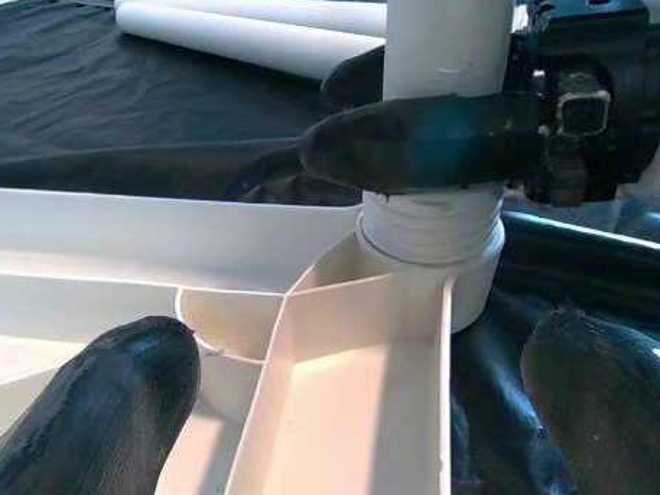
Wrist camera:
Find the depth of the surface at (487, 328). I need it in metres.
0.248 m
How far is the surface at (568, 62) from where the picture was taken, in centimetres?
17.3 cm
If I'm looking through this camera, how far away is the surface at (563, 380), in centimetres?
9.0 cm
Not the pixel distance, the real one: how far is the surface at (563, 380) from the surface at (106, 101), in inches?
17.0 in
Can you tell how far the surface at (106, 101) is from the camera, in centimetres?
44.9 cm
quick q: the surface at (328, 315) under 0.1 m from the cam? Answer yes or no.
no
